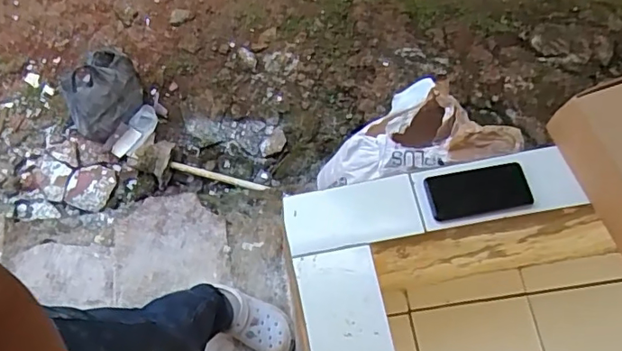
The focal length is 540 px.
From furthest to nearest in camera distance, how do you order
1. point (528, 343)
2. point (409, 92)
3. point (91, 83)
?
point (91, 83) → point (528, 343) → point (409, 92)

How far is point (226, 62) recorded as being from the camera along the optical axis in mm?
1835

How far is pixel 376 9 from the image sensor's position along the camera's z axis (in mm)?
1838

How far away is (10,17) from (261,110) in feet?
3.365

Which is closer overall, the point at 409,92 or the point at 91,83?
the point at 409,92

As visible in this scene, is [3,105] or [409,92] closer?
[409,92]

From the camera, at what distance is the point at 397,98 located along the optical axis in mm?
1104

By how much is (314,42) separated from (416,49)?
339 mm

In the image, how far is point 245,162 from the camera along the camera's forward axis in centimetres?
168.9

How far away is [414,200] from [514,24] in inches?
49.12

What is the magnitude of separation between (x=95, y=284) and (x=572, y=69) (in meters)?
1.562

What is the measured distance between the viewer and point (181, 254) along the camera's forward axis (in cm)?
142.6

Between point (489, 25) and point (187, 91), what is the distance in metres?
1.053

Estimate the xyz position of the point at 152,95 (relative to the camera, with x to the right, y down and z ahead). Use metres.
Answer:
(-0.525, -0.266, 1.744)

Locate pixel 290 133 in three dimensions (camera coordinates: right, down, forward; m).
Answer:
(-0.065, -0.135, 1.694)

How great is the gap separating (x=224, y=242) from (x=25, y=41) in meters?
1.128

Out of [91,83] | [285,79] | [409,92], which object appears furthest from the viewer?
[285,79]

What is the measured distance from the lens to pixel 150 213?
1458 millimetres

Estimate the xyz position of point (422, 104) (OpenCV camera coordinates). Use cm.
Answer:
(21.9, -14.1, 106.9)

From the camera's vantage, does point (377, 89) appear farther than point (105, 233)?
Yes

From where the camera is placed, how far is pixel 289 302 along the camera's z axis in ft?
4.526

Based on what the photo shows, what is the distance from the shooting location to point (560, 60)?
172.9cm

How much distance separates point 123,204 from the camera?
1.558 m
